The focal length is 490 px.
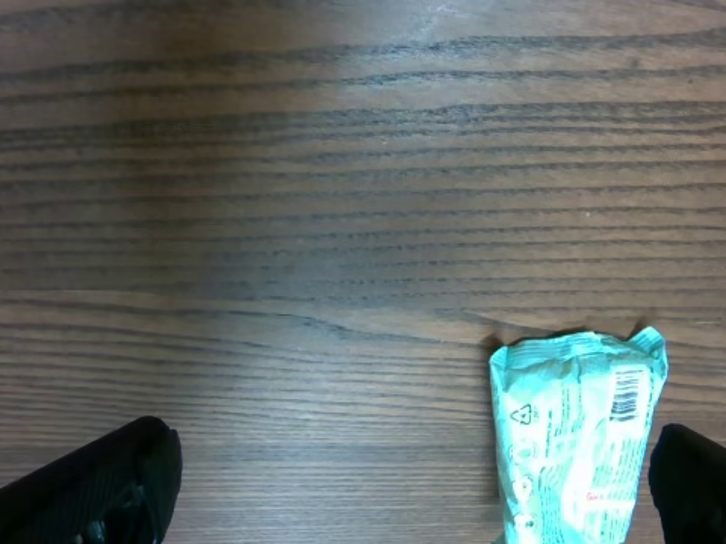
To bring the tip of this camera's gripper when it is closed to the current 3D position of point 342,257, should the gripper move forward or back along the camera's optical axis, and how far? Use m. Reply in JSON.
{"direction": "forward", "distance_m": 0.089}

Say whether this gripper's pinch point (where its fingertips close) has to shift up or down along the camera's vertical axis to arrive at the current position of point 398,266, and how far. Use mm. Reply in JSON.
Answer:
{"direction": "up", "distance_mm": 36}

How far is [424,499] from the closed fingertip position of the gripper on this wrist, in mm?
171

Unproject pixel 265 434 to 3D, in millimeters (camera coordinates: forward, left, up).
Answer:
(217, 42, -70)

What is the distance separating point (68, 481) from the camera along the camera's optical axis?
0.239 ft

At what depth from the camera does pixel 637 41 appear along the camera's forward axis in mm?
156

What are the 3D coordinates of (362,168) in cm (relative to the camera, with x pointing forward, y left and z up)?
(16.9, 0.0, 3.6)

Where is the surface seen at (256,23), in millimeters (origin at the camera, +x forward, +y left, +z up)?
(149, 31, 74)

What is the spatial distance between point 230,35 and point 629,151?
5.59 inches

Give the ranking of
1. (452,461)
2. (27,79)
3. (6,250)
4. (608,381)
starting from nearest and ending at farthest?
(27,79) → (6,250) → (608,381) → (452,461)

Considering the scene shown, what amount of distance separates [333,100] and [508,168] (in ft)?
0.216

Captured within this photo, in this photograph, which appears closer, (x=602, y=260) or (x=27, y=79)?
(x=27, y=79)

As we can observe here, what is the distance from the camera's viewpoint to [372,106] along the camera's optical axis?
0.161 m

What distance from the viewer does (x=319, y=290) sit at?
189mm

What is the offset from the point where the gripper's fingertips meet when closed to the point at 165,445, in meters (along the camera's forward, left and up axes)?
(0.005, 0.046, 0.000)

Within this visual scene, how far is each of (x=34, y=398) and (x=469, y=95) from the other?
19.8 cm

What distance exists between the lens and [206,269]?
18.1cm

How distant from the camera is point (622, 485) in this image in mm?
216

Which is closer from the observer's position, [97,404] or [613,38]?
[613,38]

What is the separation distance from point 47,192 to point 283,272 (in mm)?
78

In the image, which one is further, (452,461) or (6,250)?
(452,461)

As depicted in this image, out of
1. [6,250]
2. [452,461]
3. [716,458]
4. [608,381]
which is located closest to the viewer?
[716,458]

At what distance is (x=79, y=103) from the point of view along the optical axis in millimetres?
155

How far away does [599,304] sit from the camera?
20.1cm

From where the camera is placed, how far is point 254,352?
0.199m

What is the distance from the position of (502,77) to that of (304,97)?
2.57 inches

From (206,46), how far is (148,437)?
0.113 m
